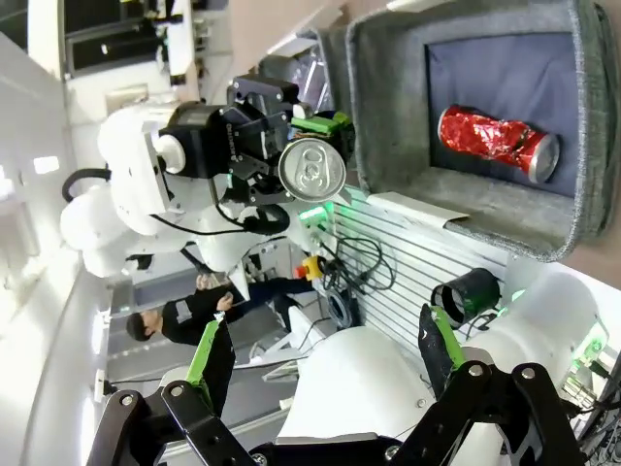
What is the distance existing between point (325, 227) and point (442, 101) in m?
0.673

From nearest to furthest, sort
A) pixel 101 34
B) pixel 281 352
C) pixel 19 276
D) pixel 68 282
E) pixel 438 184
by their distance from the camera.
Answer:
pixel 438 184 → pixel 281 352 → pixel 19 276 → pixel 68 282 → pixel 101 34

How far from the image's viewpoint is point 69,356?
2.634m

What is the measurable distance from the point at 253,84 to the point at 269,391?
3550mm

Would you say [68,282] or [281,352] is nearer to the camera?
[281,352]

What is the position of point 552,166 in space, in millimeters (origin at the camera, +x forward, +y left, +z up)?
(284, -231, 71)

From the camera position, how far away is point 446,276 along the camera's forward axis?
2.071 feet

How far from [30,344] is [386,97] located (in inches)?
116.37

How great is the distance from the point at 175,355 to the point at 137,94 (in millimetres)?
3858

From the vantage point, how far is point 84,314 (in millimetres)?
3483

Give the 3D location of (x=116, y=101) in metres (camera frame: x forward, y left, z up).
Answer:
(4.550, 3.053, 2.122)

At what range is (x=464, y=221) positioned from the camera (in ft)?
1.081

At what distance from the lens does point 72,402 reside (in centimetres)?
229.2

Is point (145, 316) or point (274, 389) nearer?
point (145, 316)

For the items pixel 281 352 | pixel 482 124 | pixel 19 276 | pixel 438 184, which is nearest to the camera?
pixel 482 124

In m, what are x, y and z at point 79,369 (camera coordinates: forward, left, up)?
(2.728, 2.300, -1.268)

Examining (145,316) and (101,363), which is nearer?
(145,316)

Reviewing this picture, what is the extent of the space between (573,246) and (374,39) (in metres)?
0.320

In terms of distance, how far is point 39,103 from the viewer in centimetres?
334.6

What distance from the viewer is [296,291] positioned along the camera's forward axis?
261.1 centimetres

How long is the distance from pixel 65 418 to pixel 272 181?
297.8 centimetres

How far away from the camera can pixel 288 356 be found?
43.24 inches

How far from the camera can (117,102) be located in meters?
4.560
